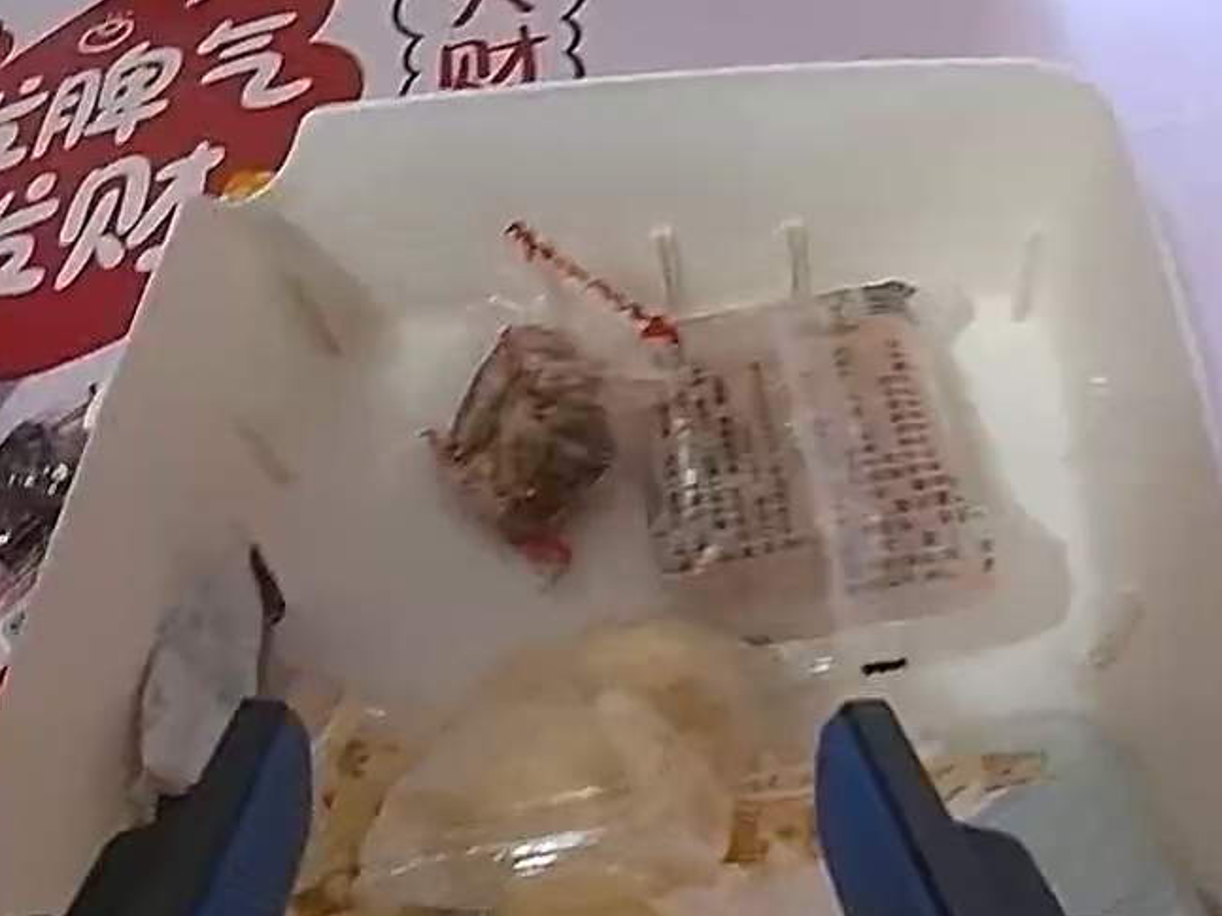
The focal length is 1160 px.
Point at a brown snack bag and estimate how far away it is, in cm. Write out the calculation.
Location: (531, 425)
Edge pixels: (480, 526), (592, 354)
Size in pixels = √((592 - 480)² + (526 - 354)²) = 205 px
True size ≈ 5.6 cm
Distance = focal length · true size / size in pixels = 1160 · 5.6 / 205 = 31.7 cm
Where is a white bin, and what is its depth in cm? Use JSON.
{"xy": [746, 97], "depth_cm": 28.5}
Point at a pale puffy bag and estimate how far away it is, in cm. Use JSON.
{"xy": [577, 788], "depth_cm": 20.1}
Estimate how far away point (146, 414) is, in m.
0.265
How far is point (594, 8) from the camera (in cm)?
46.6
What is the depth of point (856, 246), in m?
0.318
